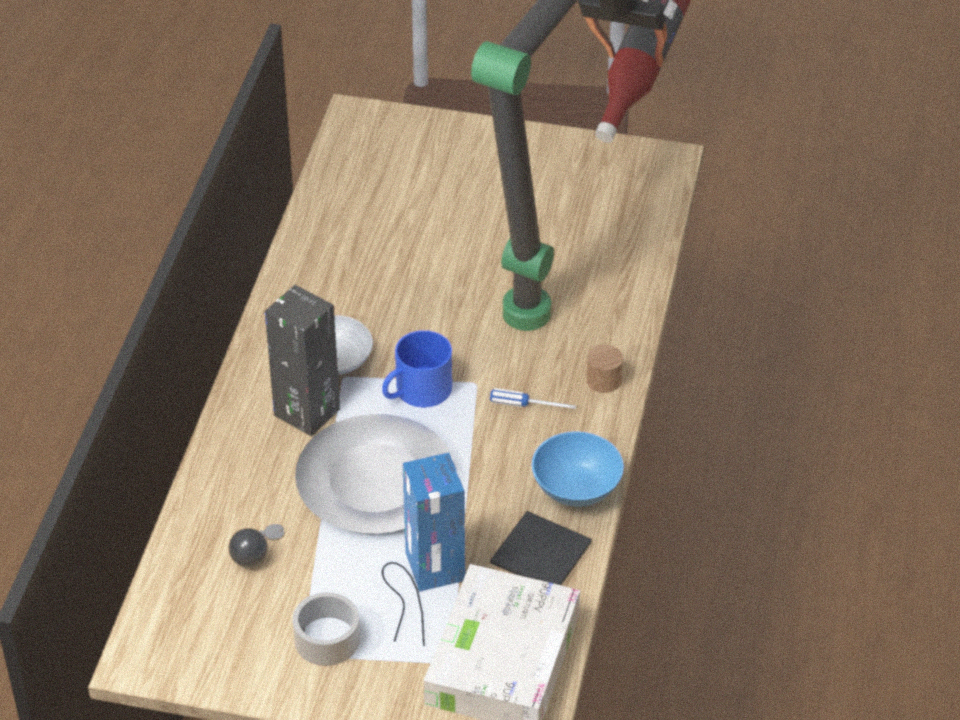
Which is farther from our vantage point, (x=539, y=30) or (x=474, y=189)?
(x=474, y=189)

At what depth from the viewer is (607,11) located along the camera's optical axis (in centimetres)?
361.6

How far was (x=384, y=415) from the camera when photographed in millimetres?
3506

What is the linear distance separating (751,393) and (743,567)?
0.449m

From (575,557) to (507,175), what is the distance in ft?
1.845

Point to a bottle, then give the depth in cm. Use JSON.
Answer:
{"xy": [637, 66], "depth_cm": 371.6}

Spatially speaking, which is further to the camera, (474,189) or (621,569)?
(621,569)

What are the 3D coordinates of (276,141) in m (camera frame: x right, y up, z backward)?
(-0.358, 0.384, -4.093)

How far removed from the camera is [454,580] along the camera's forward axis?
3.291 metres

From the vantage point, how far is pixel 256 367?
3.599m

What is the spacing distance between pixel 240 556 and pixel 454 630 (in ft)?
1.103

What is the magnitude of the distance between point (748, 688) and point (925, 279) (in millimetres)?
1146

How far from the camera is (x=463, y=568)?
3278mm

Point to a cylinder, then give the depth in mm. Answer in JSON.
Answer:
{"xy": [604, 368], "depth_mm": 3529}

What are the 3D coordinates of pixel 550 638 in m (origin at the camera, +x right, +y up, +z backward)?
(0.096, -0.378, -3.160)

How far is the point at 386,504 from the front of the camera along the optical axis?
3396mm

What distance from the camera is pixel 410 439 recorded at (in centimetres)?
347.8

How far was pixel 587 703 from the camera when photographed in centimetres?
409.3

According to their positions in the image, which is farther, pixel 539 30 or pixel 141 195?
pixel 141 195
